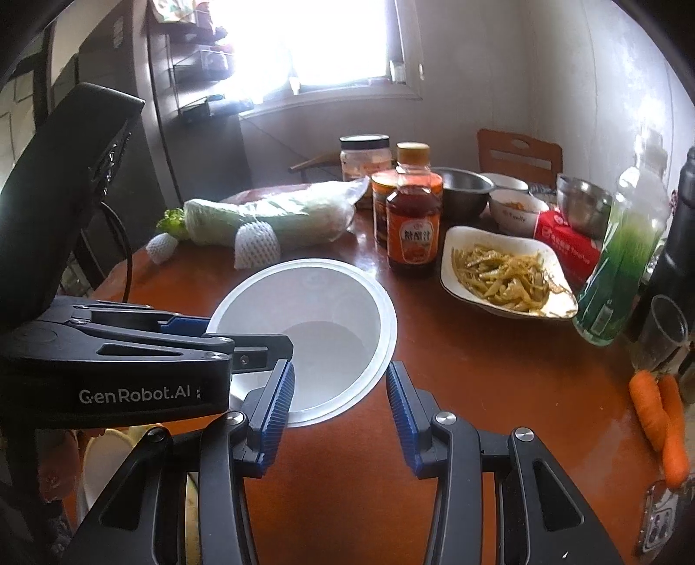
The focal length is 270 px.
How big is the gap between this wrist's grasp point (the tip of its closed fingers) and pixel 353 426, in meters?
0.081

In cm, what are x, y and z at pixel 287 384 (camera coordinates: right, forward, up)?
(-2.3, 10.7, -3.6)

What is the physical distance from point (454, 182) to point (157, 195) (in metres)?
0.946

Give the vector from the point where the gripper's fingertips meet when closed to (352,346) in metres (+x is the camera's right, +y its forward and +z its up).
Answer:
(0.005, 0.036, 0.006)

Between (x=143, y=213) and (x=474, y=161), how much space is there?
1504 mm

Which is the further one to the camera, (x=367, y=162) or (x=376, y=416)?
(x=367, y=162)

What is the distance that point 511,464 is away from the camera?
0.058 m

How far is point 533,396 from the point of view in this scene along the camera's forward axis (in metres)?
0.175

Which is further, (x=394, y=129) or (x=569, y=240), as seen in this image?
(x=394, y=129)

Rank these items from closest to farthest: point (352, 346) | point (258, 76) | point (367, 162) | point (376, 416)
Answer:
point (352, 346)
point (376, 416)
point (367, 162)
point (258, 76)

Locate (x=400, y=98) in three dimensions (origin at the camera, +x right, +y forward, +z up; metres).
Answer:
(0.264, 0.972, 0.925)

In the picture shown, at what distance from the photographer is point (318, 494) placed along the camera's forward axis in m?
0.144

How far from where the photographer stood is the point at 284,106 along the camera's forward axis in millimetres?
1067

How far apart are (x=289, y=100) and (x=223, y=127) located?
34.8 centimetres

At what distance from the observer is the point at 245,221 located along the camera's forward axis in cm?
34.6

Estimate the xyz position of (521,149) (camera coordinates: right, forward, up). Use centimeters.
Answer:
(75.6, 82.0, 62.7)

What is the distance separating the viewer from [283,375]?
4.18 inches

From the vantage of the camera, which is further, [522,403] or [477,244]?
[477,244]

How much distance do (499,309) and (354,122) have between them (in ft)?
3.998

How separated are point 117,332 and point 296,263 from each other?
0.396 feet

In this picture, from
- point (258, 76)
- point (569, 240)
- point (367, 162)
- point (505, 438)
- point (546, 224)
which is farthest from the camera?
point (258, 76)

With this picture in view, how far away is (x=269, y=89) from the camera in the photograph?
1039 millimetres

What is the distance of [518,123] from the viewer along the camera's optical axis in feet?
2.939

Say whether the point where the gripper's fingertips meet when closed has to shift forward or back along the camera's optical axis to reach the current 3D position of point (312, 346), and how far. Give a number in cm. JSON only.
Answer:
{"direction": "forward", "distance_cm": 4.1}

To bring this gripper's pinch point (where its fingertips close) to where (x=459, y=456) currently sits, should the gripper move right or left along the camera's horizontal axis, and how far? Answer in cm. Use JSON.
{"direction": "right", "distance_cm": 3.1}

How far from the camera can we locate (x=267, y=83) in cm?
102.5

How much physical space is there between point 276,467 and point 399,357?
0.453 feet
